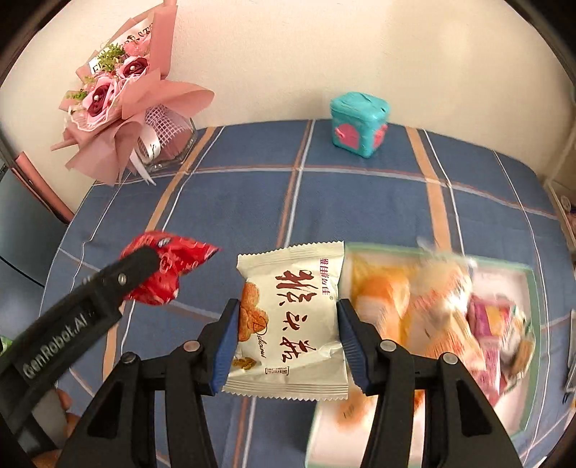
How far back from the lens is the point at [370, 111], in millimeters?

254 millimeters, roughly.

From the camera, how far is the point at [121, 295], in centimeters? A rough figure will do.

Roughly 8 centimeters from the viewpoint.

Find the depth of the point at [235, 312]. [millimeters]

Maybe 107 millimeters.

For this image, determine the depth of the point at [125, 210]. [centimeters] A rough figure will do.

Maybe 36 centimeters.

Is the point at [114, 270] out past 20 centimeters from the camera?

No.

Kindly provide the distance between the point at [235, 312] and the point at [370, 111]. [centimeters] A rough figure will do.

It's about 31 centimeters.

